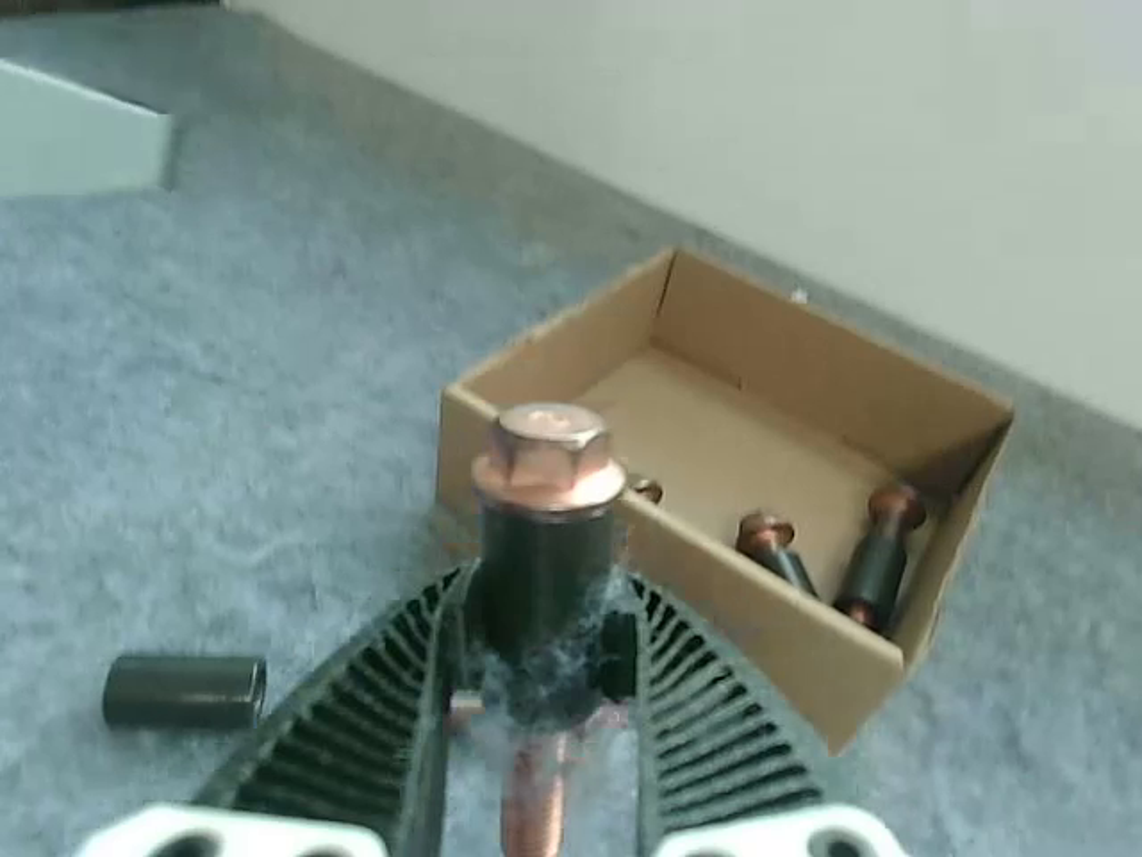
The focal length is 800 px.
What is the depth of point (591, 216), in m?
0.486
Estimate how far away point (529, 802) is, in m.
0.119
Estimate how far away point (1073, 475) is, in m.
0.366
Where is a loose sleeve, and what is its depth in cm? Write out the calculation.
Pixel: (184, 690)
Edge pixels: (183, 728), (186, 653)
Size in the image = √((186 − 183)² + (728 − 653)²) = 75 px
Physical size ≈ 1.8 cm
Depth = focal length × physical size ÷ size in the image = 800 × 1.8 ÷ 75 = 19.2 cm
